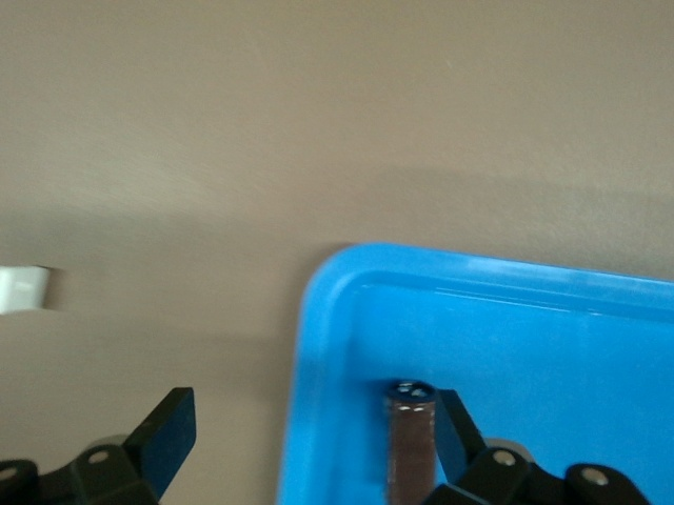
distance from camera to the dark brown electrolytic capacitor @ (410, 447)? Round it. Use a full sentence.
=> The dark brown electrolytic capacitor @ (410, 447) lies at roughly 20 centimetres from the camera.
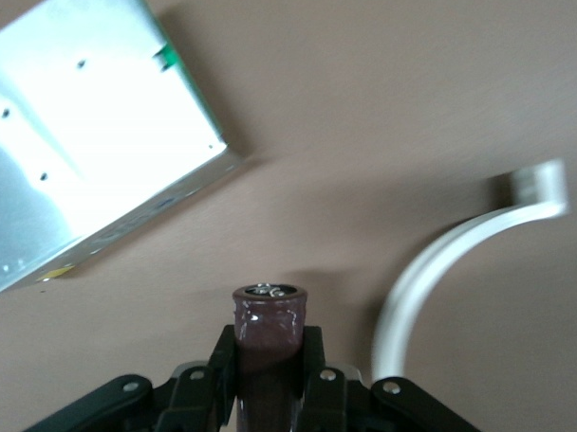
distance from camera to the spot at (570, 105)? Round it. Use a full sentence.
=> The spot at (570, 105) lies at roughly 18 centimetres from the camera.
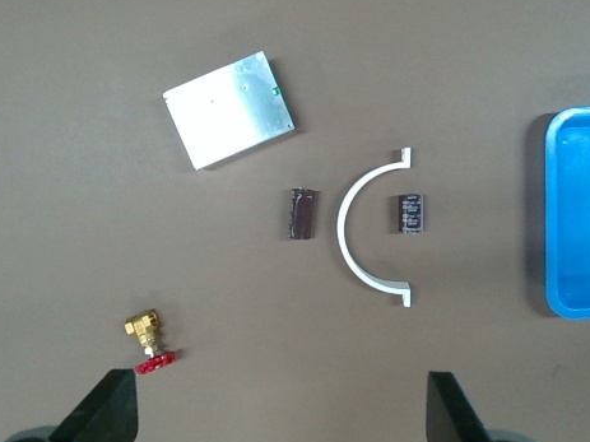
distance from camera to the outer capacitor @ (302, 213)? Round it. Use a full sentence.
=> The outer capacitor @ (302, 213) lies at roughly 61 centimetres from the camera.
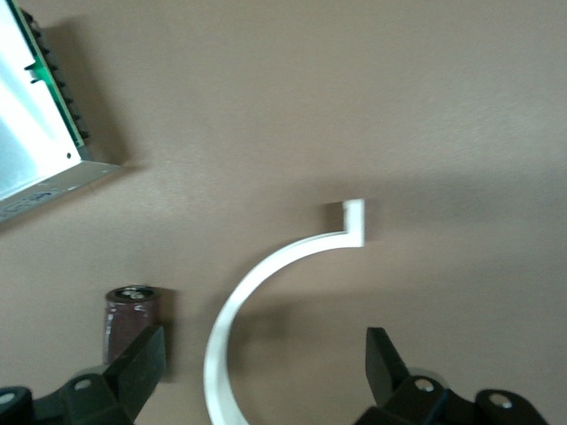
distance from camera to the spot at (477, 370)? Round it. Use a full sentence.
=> The spot at (477, 370) lies at roughly 21 centimetres from the camera.
